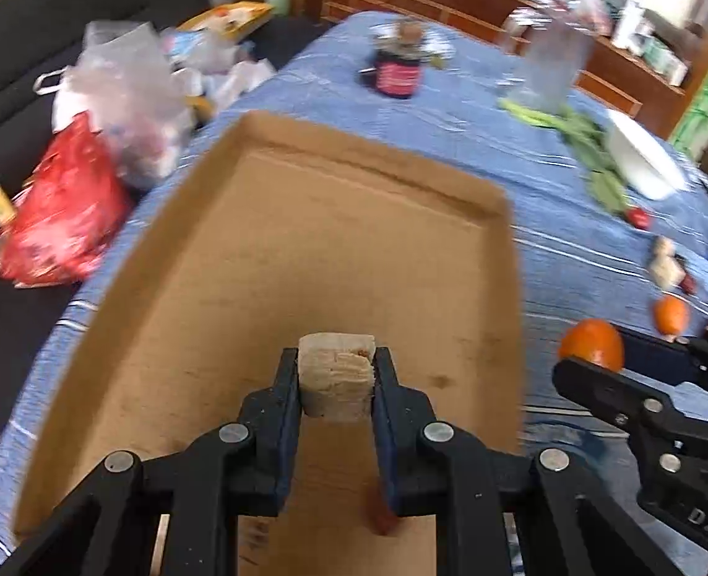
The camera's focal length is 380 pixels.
If I'm looking through this camera, how far away is the surface at x=244, y=509 in centimetres?
6.6 centimetres
Give the depth of the surface at x=629, y=43 relative to the camera. In centimetres, please.
64.9 centimetres
Estimate the camera's range to the surface at x=530, y=446. In centimetres, please.
19.6 centimetres
Estimate the camera's range to the surface at x=496, y=33. In centimetres, please.
76.7 centimetres
